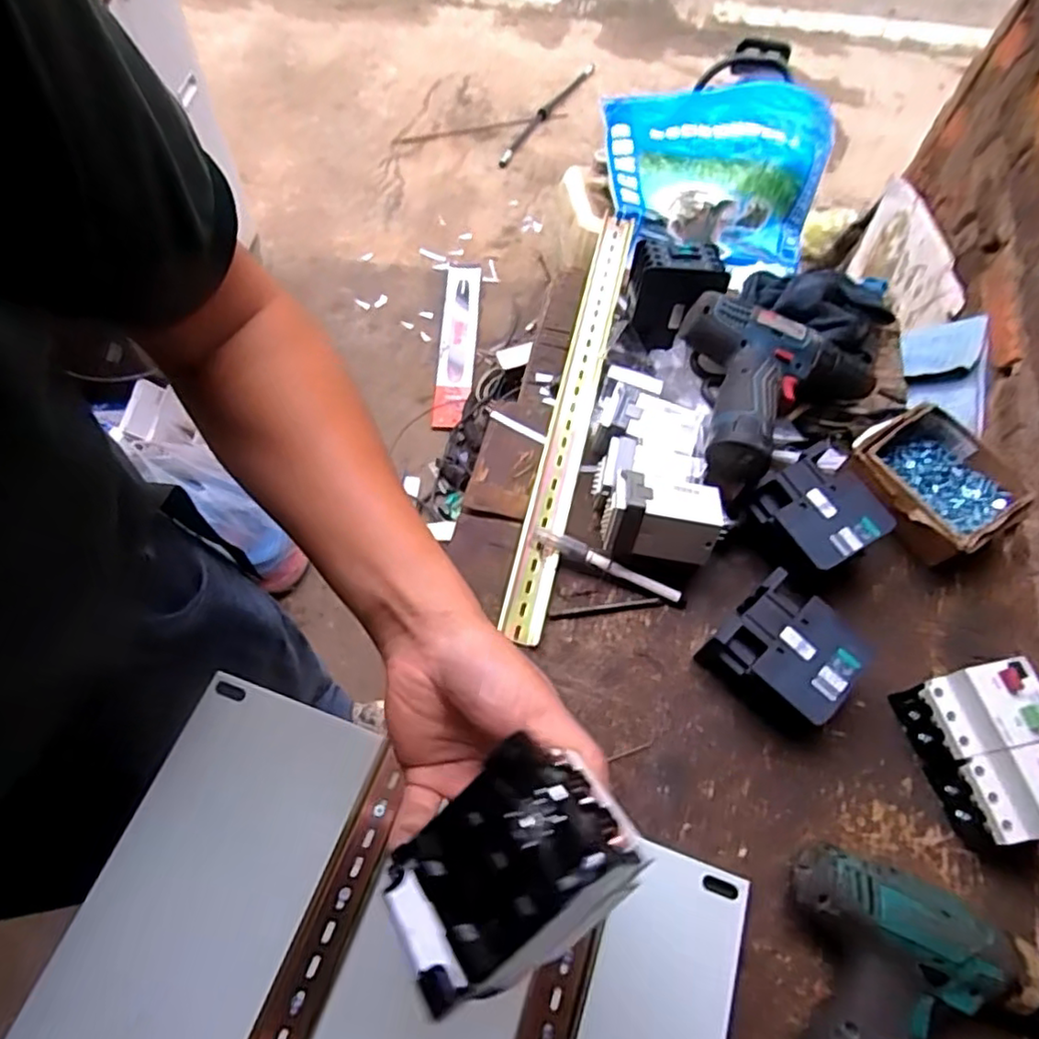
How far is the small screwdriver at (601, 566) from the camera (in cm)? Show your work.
Edges: (531, 533), (682, 596)
Real size across the line of sight ~ 13.8 cm
Size in the image = sqrt((682 - 531)**2 + (596 - 533)**2) = 164 px
Focal length ~ 650 px
Distance from the camera = focal length * real size / size in the image = 650 * 13.8 / 164 = 54.7 cm
